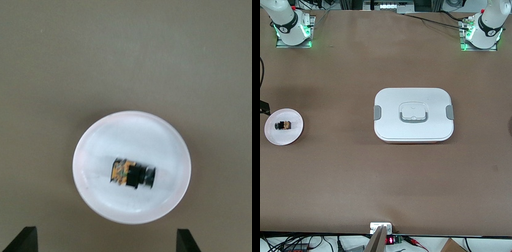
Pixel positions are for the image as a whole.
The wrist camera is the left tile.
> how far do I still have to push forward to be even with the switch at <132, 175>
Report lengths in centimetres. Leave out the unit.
19.6
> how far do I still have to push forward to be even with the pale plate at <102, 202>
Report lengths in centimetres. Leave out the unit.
23.1
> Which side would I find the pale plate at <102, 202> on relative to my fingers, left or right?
left
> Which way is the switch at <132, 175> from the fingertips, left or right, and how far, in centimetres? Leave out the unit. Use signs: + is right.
2.4
